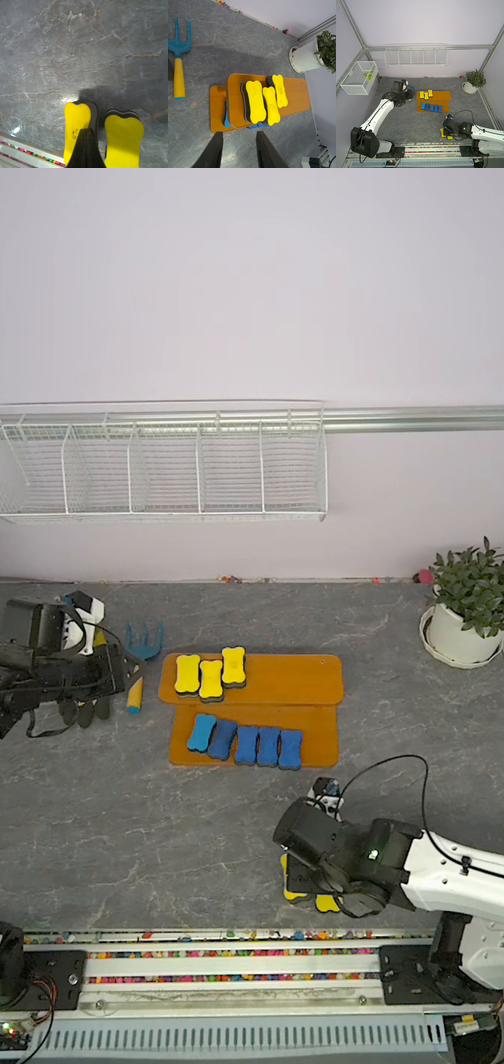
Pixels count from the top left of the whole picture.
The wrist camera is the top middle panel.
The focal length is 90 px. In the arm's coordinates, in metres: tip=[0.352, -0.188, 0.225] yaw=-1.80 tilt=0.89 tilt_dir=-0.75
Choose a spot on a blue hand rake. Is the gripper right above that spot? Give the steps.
Blue hand rake: pixel (178, 58)
Spot straight below the gripper: (199, 120)
Gap right in the image ≈ -0.072 m
Gap up in the image ≈ 0.151 m
Image right, in the arm's axes = (cos(yaw), sin(yaw)) = (cos(-1.80), sin(-1.80)) = (-0.227, -0.974)
Image up, in the arm's axes = (-sin(yaw), cos(yaw)) = (0.974, -0.227)
Move = gap right × image right + gap up × image up = -0.072 × (-0.227, -0.974) + 0.151 × (0.974, -0.227) = (0.163, 0.036) m
New position = tip + move = (0.352, -0.188) + (0.163, 0.036) = (0.515, -0.152) m
Distance to move = √(0.163² + 0.036²) = 0.167 m
Lined up (within 0.02 m)? 0.167 ≥ 0.02, so no
